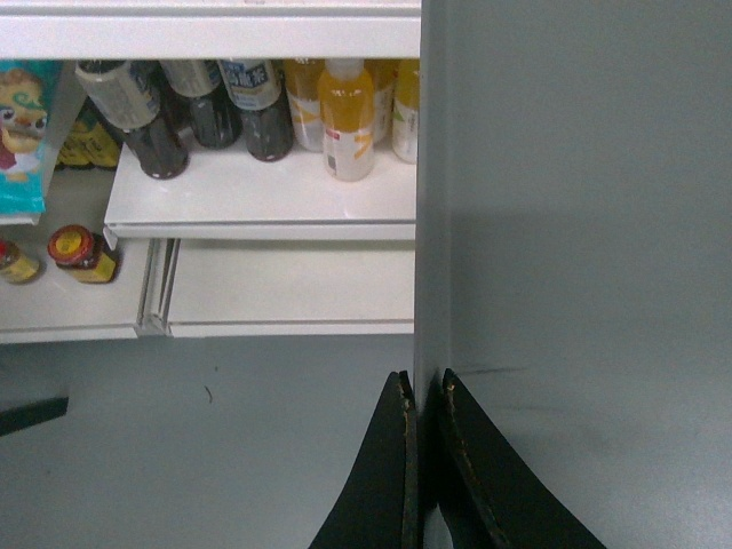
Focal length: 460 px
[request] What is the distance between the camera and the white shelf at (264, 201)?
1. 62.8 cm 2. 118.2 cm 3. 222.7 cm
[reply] 1
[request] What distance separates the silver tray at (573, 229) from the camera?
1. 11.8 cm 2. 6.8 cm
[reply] 1
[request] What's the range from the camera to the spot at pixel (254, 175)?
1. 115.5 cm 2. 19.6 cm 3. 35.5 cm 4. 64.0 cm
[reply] 4
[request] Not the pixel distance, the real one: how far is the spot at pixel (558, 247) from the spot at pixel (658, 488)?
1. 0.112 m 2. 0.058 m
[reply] 2
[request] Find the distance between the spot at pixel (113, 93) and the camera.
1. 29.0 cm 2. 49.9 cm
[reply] 2
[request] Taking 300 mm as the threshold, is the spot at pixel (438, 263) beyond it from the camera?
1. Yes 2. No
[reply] 2
